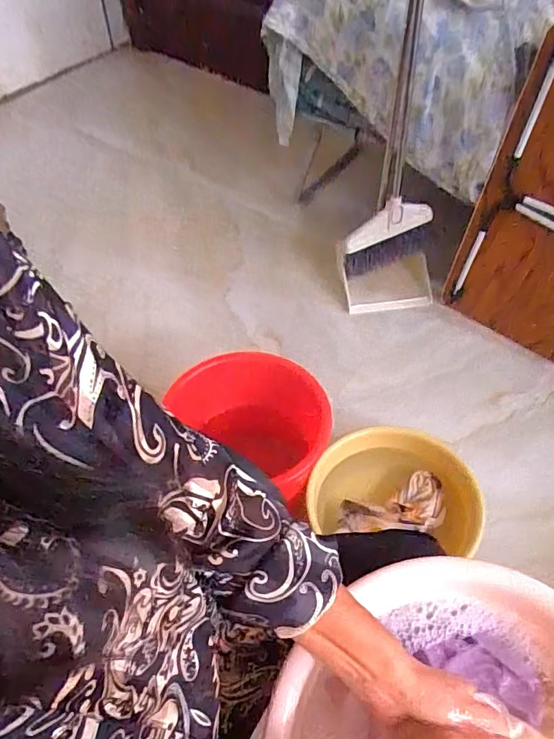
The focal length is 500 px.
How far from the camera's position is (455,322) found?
4.831 ft

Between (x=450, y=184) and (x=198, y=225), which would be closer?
(x=450, y=184)

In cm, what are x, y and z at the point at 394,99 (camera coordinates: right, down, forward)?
(30.6, -61.5, 135.7)

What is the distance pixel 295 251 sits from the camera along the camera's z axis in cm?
157.4

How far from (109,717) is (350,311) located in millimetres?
1325

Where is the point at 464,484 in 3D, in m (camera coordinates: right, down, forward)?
(0.416, 0.266, 1.023)

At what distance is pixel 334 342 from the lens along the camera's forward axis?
1.462 m

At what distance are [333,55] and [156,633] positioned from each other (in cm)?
135.1

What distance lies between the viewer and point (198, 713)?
375 mm

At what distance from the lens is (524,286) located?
1413 millimetres

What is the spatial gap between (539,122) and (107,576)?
1.422 m

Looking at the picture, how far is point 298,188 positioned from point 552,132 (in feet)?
2.549

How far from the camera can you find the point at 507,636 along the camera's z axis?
1.580 feet

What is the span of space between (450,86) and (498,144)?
186 mm

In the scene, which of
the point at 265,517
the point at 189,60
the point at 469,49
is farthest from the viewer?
the point at 189,60

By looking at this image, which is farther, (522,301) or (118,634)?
(522,301)

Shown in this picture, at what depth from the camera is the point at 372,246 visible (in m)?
1.494

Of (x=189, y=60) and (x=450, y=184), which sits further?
(x=189, y=60)

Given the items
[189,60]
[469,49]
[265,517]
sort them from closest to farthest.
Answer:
[265,517], [469,49], [189,60]

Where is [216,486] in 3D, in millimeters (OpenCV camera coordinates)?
(-43, 96, 378)

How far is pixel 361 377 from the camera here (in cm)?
140.8

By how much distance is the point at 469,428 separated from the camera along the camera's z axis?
1.262m

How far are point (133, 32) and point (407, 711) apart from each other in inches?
98.86
